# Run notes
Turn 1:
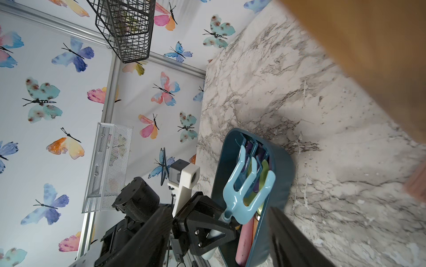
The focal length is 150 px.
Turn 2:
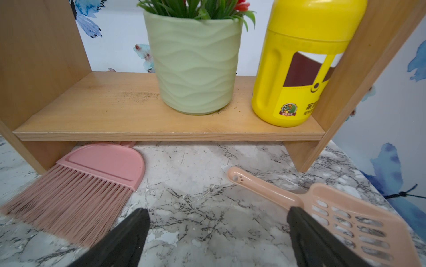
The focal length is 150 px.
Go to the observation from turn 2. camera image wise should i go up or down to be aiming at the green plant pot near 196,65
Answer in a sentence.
In the wrist camera image, pointing straight at the green plant pot near 196,65 requires the gripper to move up.
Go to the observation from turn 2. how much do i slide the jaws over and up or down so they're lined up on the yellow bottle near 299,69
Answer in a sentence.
The horizontal and vertical correction to target the yellow bottle near 299,69 is 7.7 centimetres to the right and 7.5 centimetres up.
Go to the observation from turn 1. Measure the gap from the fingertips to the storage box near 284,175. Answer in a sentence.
Distance from the claw tips to the storage box near 284,175 is estimated at 17.2 centimetres.
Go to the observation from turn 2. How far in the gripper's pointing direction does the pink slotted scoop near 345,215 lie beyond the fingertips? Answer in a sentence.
The remaining forward travel before the fingers are even with the pink slotted scoop near 345,215 is 5.9 centimetres.
